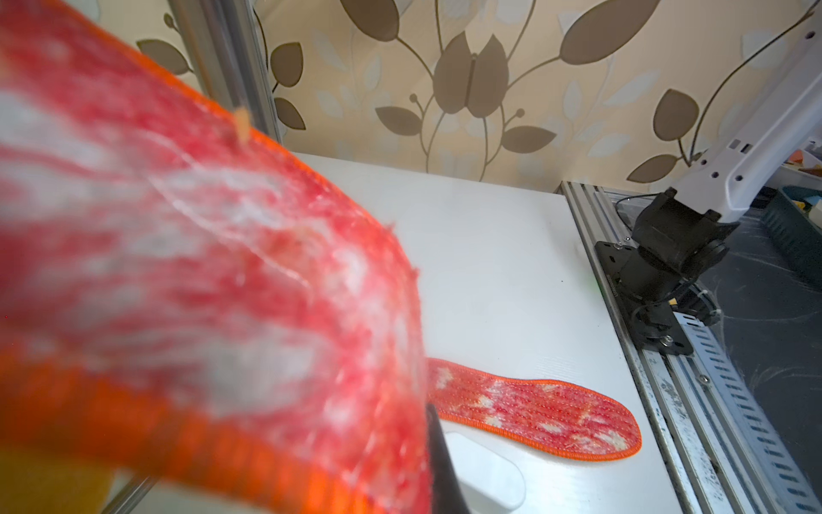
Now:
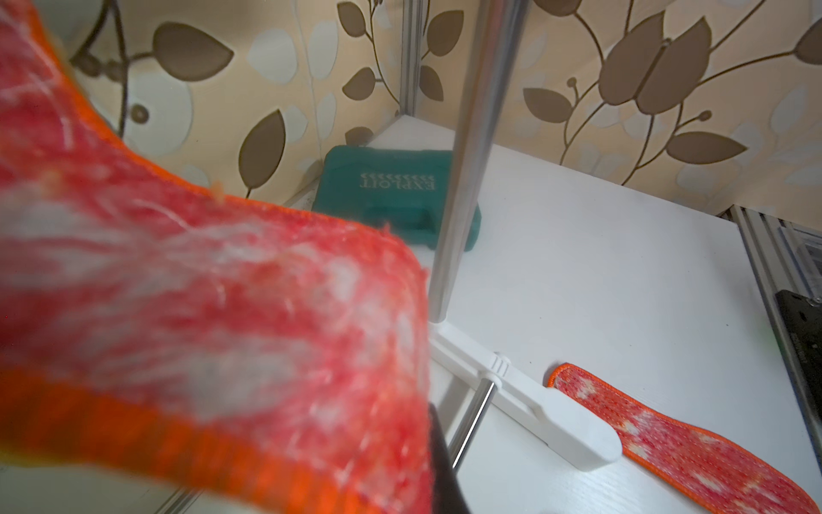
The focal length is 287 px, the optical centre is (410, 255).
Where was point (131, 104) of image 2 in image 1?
out of view
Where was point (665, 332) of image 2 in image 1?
[514, 301]
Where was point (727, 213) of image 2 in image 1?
[560, 189]
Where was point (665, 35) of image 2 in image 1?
[471, 51]
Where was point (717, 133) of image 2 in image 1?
[533, 125]
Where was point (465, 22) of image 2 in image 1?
[304, 52]
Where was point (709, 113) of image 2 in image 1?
[522, 111]
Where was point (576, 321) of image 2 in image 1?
[437, 314]
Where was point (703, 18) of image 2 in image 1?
[493, 35]
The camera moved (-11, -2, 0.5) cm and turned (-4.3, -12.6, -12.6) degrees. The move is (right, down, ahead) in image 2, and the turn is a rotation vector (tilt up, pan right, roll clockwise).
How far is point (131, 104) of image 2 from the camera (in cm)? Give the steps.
In image 1: out of view, so can't triangulate
Estimated depth ≈ 28.7 cm
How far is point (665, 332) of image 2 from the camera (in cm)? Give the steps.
In image 1: (514, 301)
Lens distortion: small
Without the rotation = (514, 301) rotated by (4.3, 12.6, 12.6) degrees = (578, 314)
Disparity in x = 578 - 665 = -87 px
Pixels from centre = 578 - 410 = 168 px
Depth = (focal length × move right - pixels from centre × move ahead) / disparity = (287 × (-11) - 168 × 0.5) / (-87) = (-3157 - 84) / (-87) = -3241 / (-87) = 37.3 cm
